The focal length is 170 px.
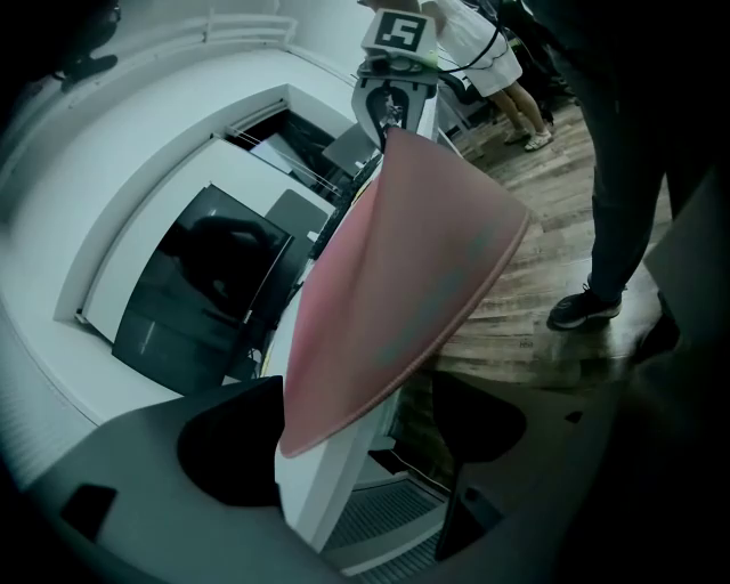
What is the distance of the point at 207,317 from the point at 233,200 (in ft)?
1.278

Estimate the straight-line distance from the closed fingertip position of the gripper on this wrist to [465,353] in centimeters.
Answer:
84.4

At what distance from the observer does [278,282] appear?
0.637m

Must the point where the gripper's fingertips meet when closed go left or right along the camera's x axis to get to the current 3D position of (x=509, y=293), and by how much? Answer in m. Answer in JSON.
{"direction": "right", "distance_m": 0.689}

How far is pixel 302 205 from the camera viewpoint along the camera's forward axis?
29.01 inches

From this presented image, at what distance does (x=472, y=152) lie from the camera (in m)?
1.303

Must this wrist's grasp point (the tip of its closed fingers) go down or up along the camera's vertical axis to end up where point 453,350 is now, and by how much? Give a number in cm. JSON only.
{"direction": "down", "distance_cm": 25.4}

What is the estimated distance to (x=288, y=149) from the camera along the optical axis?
119.2cm

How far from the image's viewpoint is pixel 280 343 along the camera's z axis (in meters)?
0.421

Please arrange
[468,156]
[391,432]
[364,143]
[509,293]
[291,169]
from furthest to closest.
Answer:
[468,156] → [291,169] → [364,143] → [391,432] → [509,293]

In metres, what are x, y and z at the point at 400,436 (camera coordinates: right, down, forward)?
(0.203, 0.805, 0.774)

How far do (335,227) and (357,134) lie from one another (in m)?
1.086

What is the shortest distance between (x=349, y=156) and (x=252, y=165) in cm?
61.4

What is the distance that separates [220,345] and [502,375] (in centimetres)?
106.3

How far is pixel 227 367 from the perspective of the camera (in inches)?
16.34

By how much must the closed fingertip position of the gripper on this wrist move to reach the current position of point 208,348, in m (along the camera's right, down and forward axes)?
(-0.467, 0.115, 0.279)

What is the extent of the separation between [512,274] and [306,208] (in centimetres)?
106.1

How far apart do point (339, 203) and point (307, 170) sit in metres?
1.060

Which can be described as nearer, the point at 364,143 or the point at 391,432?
the point at 391,432

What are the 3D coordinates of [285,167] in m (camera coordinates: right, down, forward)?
(-0.631, -1.002, 1.136)

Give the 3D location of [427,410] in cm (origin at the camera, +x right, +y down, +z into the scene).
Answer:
(32.5, 61.5, 75.5)

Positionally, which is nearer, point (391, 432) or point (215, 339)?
point (215, 339)

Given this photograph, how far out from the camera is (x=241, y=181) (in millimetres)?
767

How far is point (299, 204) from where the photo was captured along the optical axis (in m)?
0.729

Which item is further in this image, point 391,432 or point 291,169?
point 291,169

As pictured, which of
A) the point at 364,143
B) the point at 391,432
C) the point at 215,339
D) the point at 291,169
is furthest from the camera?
the point at 291,169

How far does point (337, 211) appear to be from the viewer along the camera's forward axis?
56.0 cm
